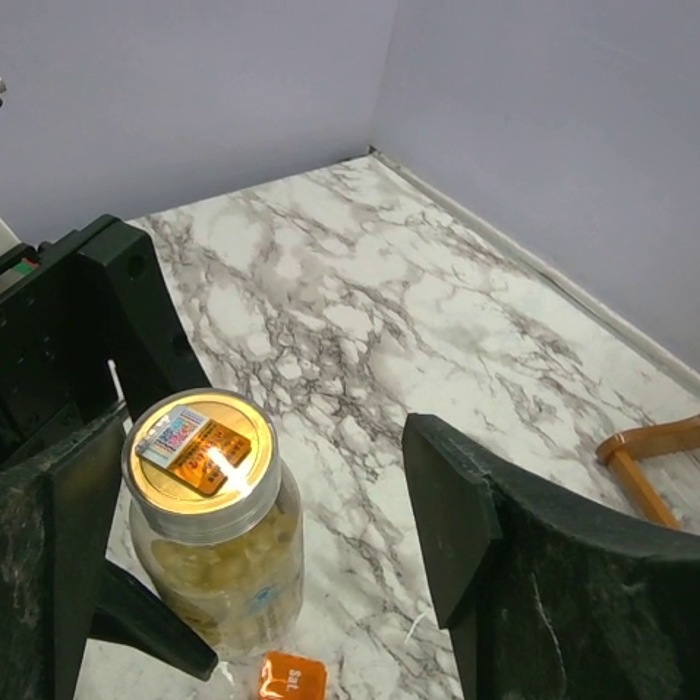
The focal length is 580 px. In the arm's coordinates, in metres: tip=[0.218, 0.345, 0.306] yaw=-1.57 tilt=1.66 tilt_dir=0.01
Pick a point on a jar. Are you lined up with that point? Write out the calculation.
Jar: pixel (217, 535)
Going straight down, the gripper lands at: (263, 425)
Error right in the picture ≈ -0.010 m
Error up in the picture ≈ -0.025 m
Picture right, in the arm's axes = (cos(yaw), sin(yaw)) = (cos(-1.57), sin(-1.57)) = (0.001, -1.000)
Picture up, in the arm's axes = (-sin(yaw), cos(yaw)) = (1.000, 0.001)
Move = error right × picture right + error up × picture up = -0.010 × (0.001, -1.000) + (-0.025) × (1.000, 0.001) = (-0.025, 0.010) m
New position = tip + move = (0.218, 0.345) + (-0.025, 0.010) = (0.193, 0.355) m
Distance to move = √((-0.025)² + 0.010²) = 0.027 m
Lined up (within 0.02 m)? 0.027 ≥ 0.02, so no
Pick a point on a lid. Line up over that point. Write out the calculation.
Lid: pixel (180, 513)
Going straight down, the gripper lands at: (263, 425)
Error right in the picture ≈ -0.019 m
Error up in the picture ≈ -0.025 m
Picture right, in the arm's axes = (cos(yaw), sin(yaw)) = (cos(-1.57), sin(-1.57)) = (0.001, -1.000)
Picture up, in the arm's axes = (-sin(yaw), cos(yaw)) = (1.000, 0.001)
Move = error right × picture right + error up × picture up = -0.019 × (0.001, -1.000) + (-0.025) × (1.000, 0.001) = (-0.025, 0.019) m
New position = tip + move = (0.218, 0.345) + (-0.025, 0.019) = (0.193, 0.364) m
Distance to move = √((-0.025)² + 0.019²) = 0.031 m
Lined up before the move (within 0.02 m)? 0.031 ≥ 0.02, so no
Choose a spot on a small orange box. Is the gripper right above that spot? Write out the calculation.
Small orange box: pixel (292, 680)
Going straight down, the gripper lands at: (263, 425)
Error right in the picture ≈ 0.037 m
Error up in the picture ≈ 0.012 m, ignoring height (the point only appears below the landing spot because of the viewpoint)
Picture right, in the arm's axes = (cos(yaw), sin(yaw)) = (cos(-1.57), sin(-1.57)) = (0.001, -1.000)
Picture up, in the arm's axes = (-sin(yaw), cos(yaw)) = (1.000, 0.001)
Move = error right × picture right + error up × picture up = 0.037 × (0.001, -1.000) + 0.012 × (1.000, 0.001) = (0.012, -0.037) m
New position = tip + move = (0.218, 0.345) + (0.012, -0.037) = (0.230, 0.308) m
Distance to move = √(0.012² + (-0.037)²) = 0.039 m
Lined up (within 0.02 m)? 0.039 ≥ 0.02, so no
